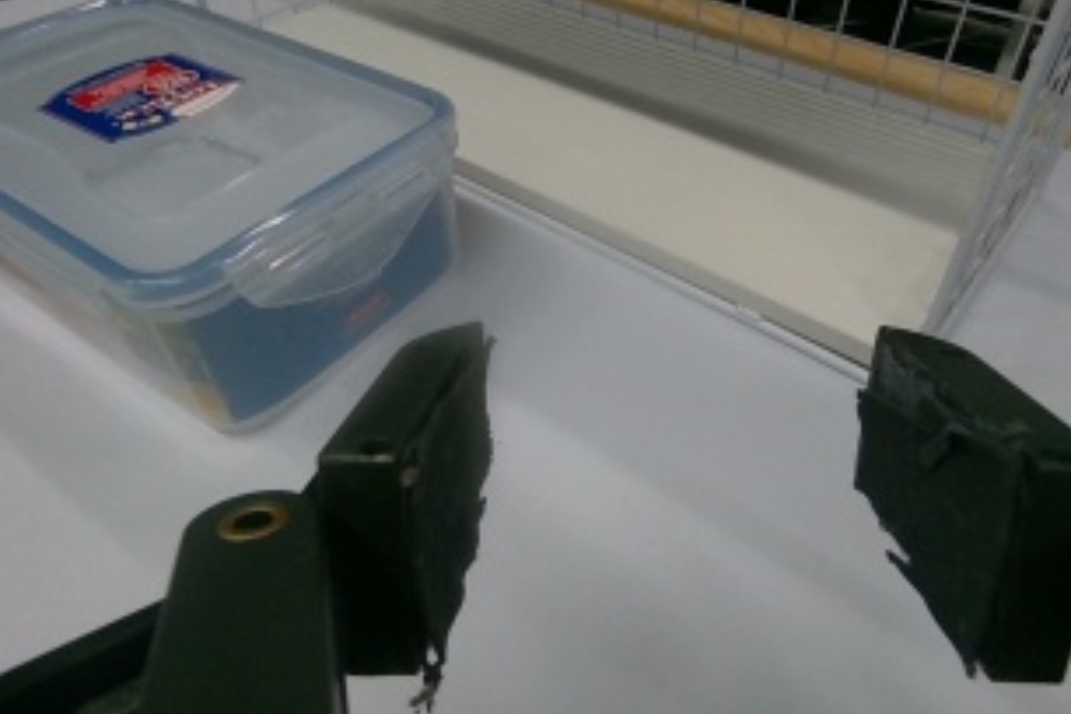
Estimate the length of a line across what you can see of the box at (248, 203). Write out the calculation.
Real size ≈ 18.2 cm
Edges: (6, 29), (398, 312)
Apparent size = √((398 − 6)² + (312 − 29)²) = 483 px
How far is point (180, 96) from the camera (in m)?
0.26
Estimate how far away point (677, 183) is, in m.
0.32
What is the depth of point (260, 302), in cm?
21.7
